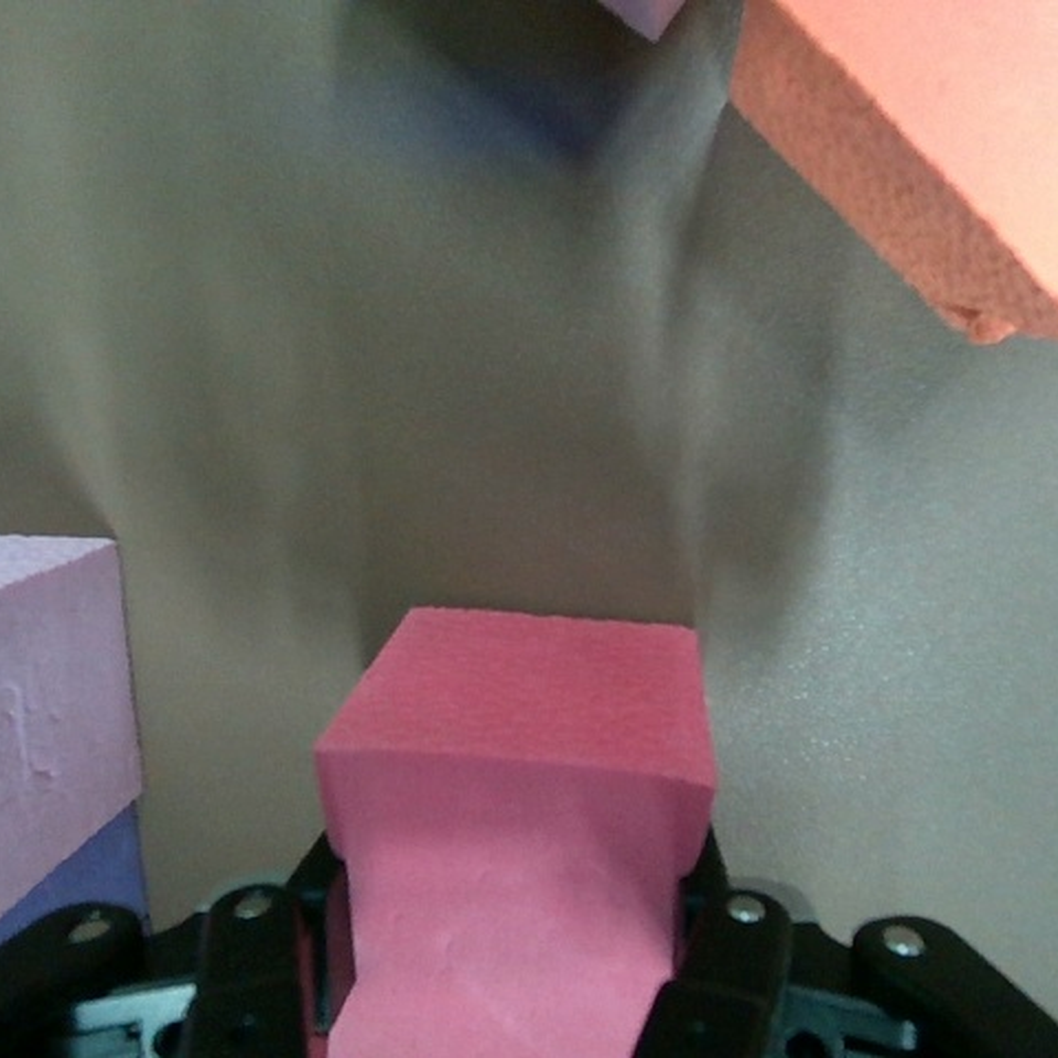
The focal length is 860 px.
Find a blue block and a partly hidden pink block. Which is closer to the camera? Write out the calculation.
Blue block: pixel (100, 871), depth ≈ 19.1 cm
Partly hidden pink block: pixel (516, 765), depth ≈ 11.9 cm
Compare the depths: 11.9 < 19.1
Answer: partly hidden pink block
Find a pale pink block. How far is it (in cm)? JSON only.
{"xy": [3, 728], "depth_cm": 15.7}
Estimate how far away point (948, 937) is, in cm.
10.8
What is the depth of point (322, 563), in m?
0.18
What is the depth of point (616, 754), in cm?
12.2
